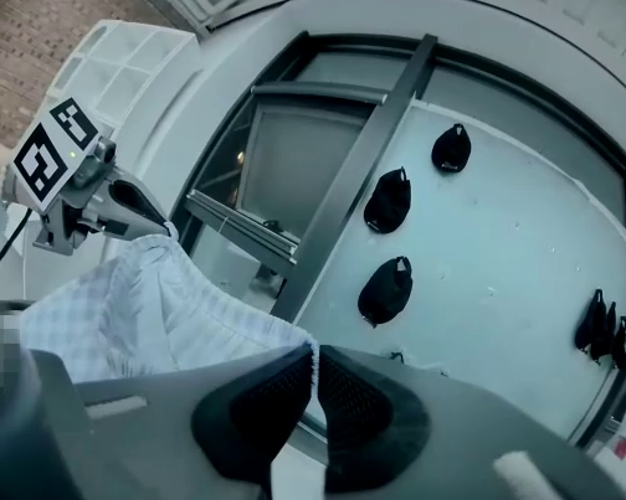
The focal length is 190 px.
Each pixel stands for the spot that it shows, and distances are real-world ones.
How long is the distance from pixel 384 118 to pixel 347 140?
9.15 inches

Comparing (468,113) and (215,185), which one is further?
(215,185)

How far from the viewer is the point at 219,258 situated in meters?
1.076

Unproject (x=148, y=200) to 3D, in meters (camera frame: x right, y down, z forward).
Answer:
(-0.199, -0.060, 0.182)

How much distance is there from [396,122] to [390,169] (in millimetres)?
192

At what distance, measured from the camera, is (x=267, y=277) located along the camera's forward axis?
2.726 feet

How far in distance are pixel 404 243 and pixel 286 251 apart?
43.2 centimetres

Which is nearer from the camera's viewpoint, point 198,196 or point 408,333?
point 408,333

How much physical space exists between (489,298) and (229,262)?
4.046ft

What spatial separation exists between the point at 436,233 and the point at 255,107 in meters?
1.240

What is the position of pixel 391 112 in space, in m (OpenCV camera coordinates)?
(0.309, -0.547, 0.614)

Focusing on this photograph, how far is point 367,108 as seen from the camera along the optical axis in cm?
71.4

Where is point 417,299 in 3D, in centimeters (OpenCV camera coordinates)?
(36.3, 17.2, 58.8)

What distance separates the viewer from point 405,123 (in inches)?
27.18

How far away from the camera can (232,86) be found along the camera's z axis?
2.847ft

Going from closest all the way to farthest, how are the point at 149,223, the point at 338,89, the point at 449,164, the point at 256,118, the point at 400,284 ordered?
the point at 149,223, the point at 400,284, the point at 449,164, the point at 338,89, the point at 256,118

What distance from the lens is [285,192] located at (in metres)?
0.935

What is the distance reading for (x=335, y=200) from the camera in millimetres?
629

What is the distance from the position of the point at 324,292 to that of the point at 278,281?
219 mm

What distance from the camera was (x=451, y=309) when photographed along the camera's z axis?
54.2 centimetres

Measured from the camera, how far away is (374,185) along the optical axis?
0.680 metres

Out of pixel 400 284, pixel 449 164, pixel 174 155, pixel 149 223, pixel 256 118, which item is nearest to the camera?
pixel 149 223
